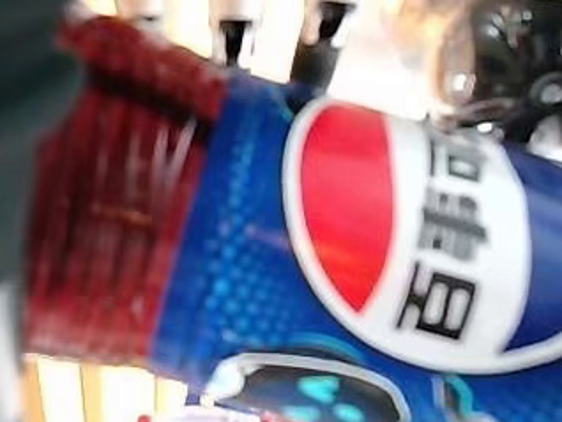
Distance, the point at (241, 85) to the point at (269, 258)? In mm, please.
31 mm or so.
is the point at (241, 85) nearer to camera compared to the point at (135, 16)
(yes/no)
Yes
Give me the difference in range between the point at (433, 262) and the point at (66, 92), the first being farther. In mm, please.
It's 36 mm farther away.
